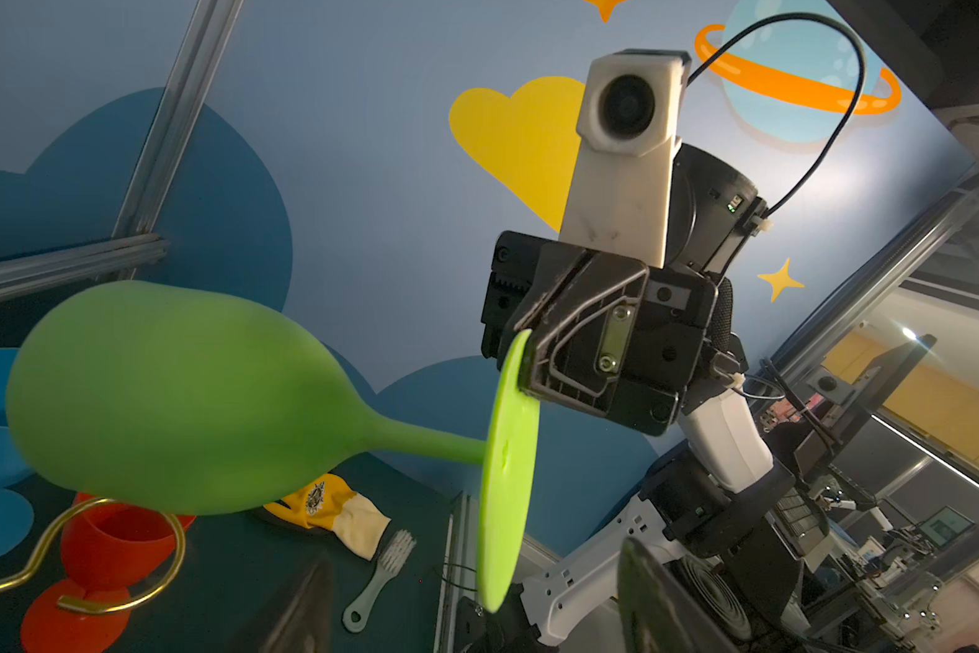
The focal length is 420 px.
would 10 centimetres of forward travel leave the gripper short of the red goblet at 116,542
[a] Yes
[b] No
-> a
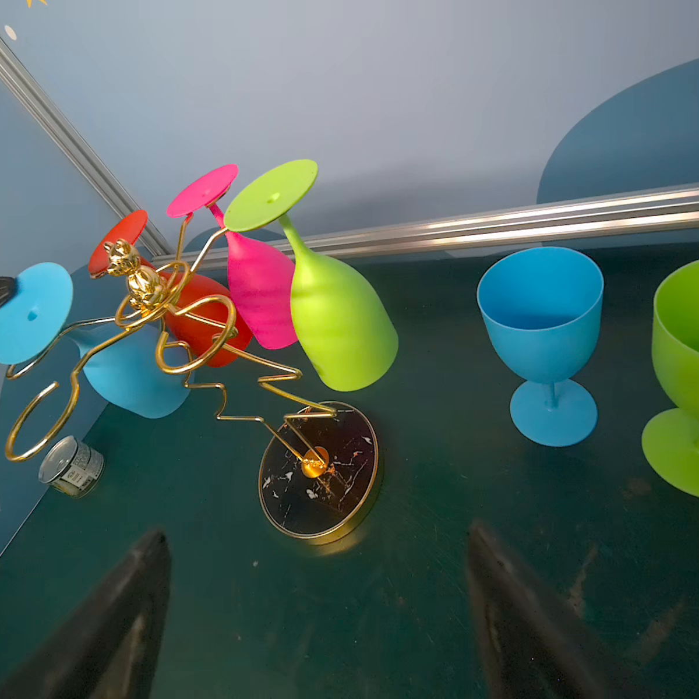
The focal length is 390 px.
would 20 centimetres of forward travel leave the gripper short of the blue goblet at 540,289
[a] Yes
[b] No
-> a
